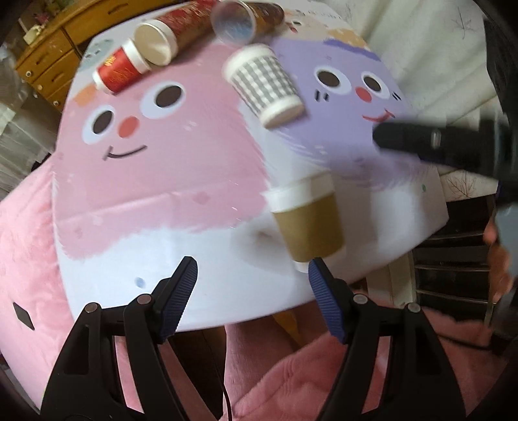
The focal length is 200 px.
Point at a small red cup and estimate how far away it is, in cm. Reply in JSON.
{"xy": [125, 66], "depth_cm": 21.0}
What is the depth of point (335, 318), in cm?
7.0
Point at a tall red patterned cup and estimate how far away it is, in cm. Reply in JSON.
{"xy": [157, 47], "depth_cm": 21.6}
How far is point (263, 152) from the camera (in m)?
0.259
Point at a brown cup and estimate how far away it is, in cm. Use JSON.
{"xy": [304, 209], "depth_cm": 17.9}
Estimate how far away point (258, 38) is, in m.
0.299
